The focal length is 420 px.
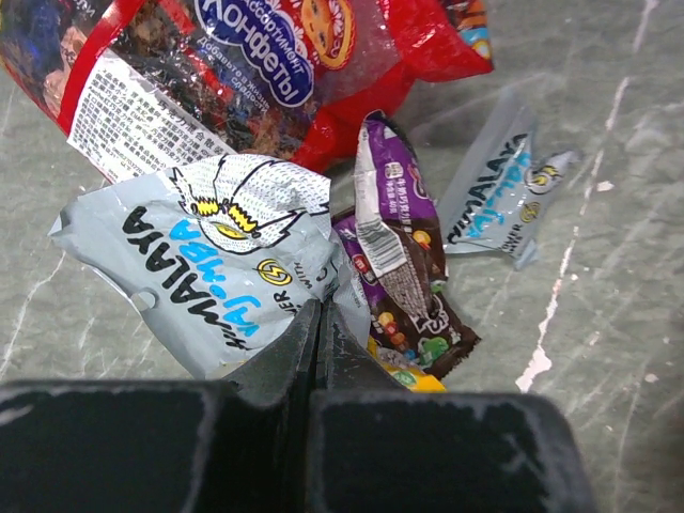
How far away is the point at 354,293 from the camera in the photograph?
0.148 meters

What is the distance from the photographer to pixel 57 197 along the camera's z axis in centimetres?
27.0

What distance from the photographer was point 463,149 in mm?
255

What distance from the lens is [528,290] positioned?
276 mm

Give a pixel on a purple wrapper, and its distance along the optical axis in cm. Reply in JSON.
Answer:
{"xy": [401, 267], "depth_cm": 21.6}

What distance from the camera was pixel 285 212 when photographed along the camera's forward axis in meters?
0.127

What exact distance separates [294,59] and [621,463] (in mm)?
355

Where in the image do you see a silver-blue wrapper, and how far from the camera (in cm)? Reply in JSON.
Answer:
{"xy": [214, 267], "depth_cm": 14.6}

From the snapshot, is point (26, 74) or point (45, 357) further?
point (45, 357)

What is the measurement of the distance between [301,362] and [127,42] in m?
0.167

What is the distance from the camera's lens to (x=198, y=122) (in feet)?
0.637

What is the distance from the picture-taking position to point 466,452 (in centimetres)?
3.1

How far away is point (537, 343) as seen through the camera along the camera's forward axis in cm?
28.5

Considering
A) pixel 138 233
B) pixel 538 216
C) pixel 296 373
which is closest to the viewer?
pixel 296 373

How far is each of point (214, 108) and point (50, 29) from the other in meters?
0.075

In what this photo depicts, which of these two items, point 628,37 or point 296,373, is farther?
point 628,37

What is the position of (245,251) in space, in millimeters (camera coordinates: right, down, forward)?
(-32, -2, 138)

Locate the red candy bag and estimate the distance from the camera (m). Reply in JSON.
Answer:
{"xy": [246, 64], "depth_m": 0.194}

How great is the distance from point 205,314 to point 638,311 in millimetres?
278

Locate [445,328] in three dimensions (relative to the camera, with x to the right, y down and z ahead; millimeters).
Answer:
(65, 43, 262)
